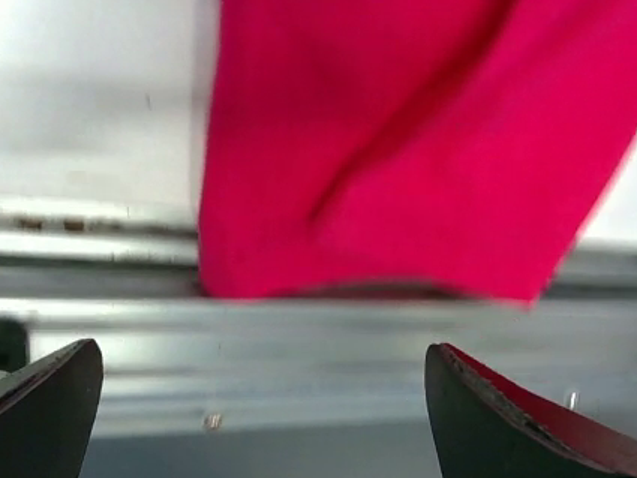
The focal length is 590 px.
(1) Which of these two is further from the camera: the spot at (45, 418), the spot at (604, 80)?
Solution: the spot at (604, 80)
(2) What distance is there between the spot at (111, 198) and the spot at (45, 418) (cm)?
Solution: 11.7 centimetres
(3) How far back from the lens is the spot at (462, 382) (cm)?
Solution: 11.9 centimetres
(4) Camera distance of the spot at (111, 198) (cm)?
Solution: 21.3 centimetres
